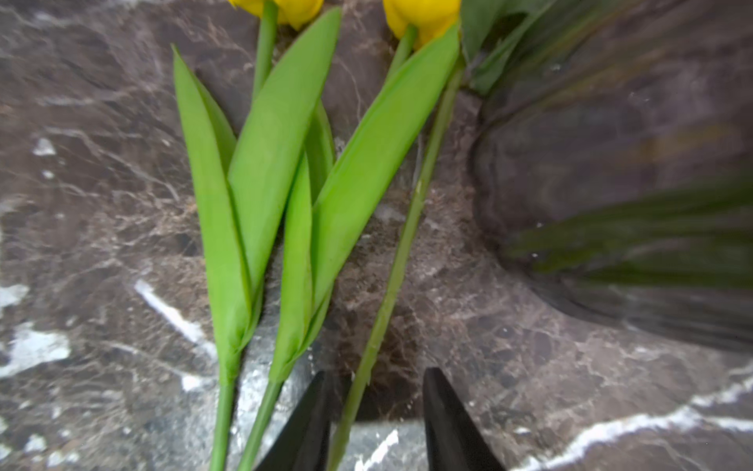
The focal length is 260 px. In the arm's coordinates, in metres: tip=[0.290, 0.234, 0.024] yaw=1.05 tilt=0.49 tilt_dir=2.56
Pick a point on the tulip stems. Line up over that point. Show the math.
Tulip stems: pixel (222, 407)
Where the gripper would land: (374, 371)
Gap right in the picture ~ -0.059 m
Gap up in the picture ~ -0.012 m
Picture right, in the arm's axes = (cos(yaw), sin(yaw)) = (cos(1.05), sin(1.05)) = (0.498, 0.867)
Picture up, in the arm's axes = (-sin(yaw), cos(yaw)) = (-0.867, 0.498)
Move = gap right * picture right + gap up * picture up = -0.059 * (0.498, 0.867) + (-0.012) * (-0.867, 0.498) = (-0.019, -0.057) m
Target = tip + move = (0.290, 0.234) + (-0.019, -0.057) = (0.271, 0.177) m
Distance to move = sqrt((-0.019)**2 + (-0.057)**2) = 0.060 m
Lined up before moving (within 0.02 m)? 0.060 >= 0.02, so no
